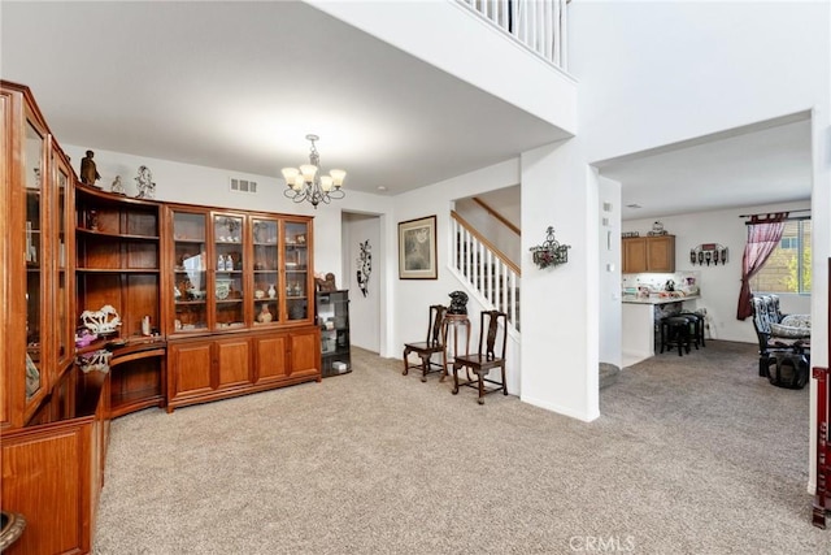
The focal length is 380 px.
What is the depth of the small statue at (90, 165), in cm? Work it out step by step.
Opposite edges: (85, 151), (95, 184)
Real size ≈ 30.2 cm
Apparent size = √((95 − 85)² + (184 − 151)²) = 34 px
Distance from the camera = focal length × real size / apparent size = 380 × 30.2 / 34 = 337.5 cm
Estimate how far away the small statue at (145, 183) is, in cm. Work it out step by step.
Opposite edges: (143, 165), (146, 198)
Real size ≈ 34.7 cm
Apparent size = √((146 − 143)² + (198 − 165)²) = 33 px
Distance from the camera = focal length × real size / apparent size = 380 × 34.7 / 33 = 399.6 cm
